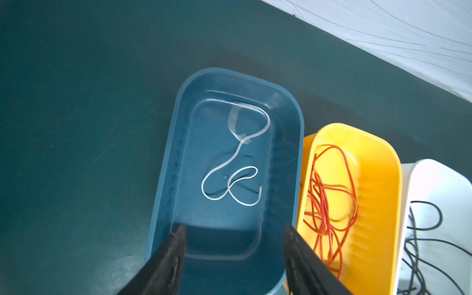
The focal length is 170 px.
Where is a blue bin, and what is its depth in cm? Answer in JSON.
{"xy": [233, 262], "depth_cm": 23.1}
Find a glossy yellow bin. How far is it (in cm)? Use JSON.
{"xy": [369, 249], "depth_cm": 25.8}
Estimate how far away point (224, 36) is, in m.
0.270
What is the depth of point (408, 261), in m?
0.313
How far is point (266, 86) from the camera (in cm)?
21.1
